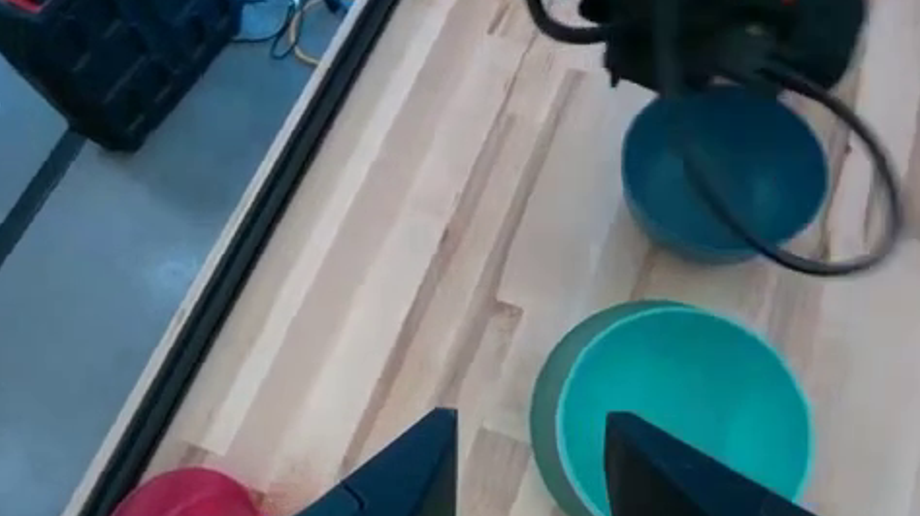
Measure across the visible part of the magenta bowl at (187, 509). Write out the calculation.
Physical size ≈ 10.3 cm
Edge pixels: (115, 508), (262, 508)
Apparent size = 262 − 115 = 147 px
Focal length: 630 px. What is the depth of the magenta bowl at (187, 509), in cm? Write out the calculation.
Depth = focal length × physical size / apparent size = 630 × 10.3 / 147 = 44.1 cm
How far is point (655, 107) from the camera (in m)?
0.498
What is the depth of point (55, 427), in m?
1.334
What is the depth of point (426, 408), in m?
0.489
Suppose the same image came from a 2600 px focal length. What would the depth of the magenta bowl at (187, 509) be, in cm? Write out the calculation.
Depth = focal length × physical size / apparent size = 2600 × 10.3 / 147 = 182.2 cm
